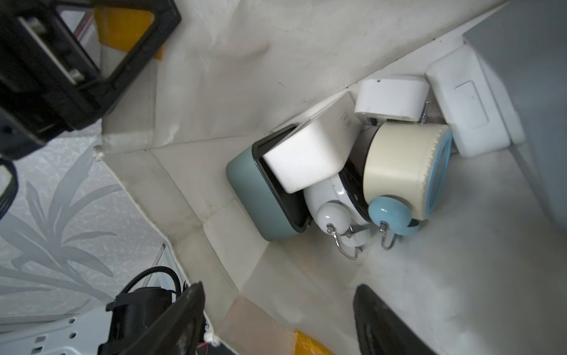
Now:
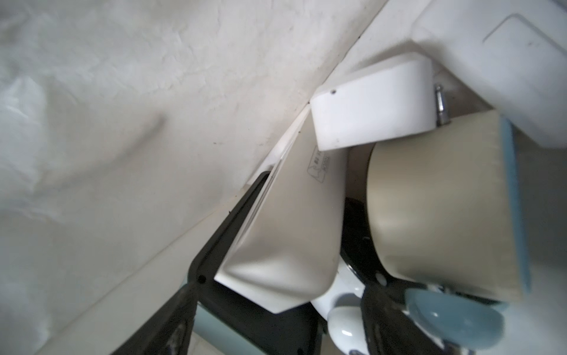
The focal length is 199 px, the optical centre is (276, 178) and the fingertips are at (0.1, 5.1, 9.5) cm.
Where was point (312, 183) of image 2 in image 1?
[339, 127]
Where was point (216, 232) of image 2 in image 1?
[263, 138]
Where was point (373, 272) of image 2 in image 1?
[352, 193]
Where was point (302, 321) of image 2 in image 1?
[299, 212]
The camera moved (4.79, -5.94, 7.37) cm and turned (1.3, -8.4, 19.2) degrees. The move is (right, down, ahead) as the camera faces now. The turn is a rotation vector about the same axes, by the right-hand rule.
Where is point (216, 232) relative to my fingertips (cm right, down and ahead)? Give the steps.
In image 1: (263, 138)
Lens distortion: small, but non-square pixels can throw off triangulation
Depth: about 13.8 cm
Right of the camera: about -4.2 cm
Down from the camera: about 3.5 cm
Offset = (right, down, depth) - fingertips = (-4.2, 3.5, 13.8) - (0.1, 5.1, 9.5) = (-4.3, -1.6, 4.3) cm
Would closing now pinch that exact spot? no
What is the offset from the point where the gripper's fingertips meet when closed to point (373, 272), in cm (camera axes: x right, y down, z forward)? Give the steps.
In image 1: (352, 193)
Lens distortion: small
Corrected for the turn = (352, 193) rotated by (-1.3, 8.4, -19.2) degrees = (389, 166)
Disparity in y = 166 - 272 = -106 px
Pixels from centre = 166 - 178 = -12 px
Depth = (focal length * move down - pixels from centre * move ahead) / disparity = (199 * (-5.94) - (-12) * 7.37) / (-106) = (-1182.06 - (-88.44)) / (-106) = -1093.62 / (-106) = 10.3 cm
Right of the camera: about 5.0 cm
Down from the camera: about 4.5 cm
Offset = (right, down, depth) - fingertips = (5.0, 4.5, 10.3) - (0.1, 5.1, 9.5) = (4.9, -0.6, 0.8) cm
Would closing now pinch that exact spot? maybe
